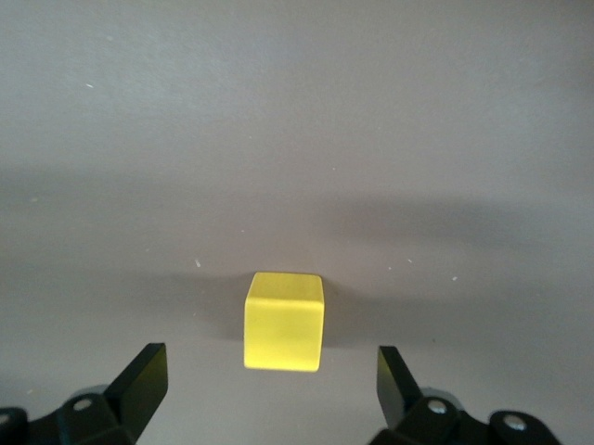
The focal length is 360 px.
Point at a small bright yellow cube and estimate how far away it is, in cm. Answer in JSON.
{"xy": [283, 328], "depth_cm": 22.4}
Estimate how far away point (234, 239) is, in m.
0.27
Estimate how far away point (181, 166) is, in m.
0.25
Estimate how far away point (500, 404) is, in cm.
28.6
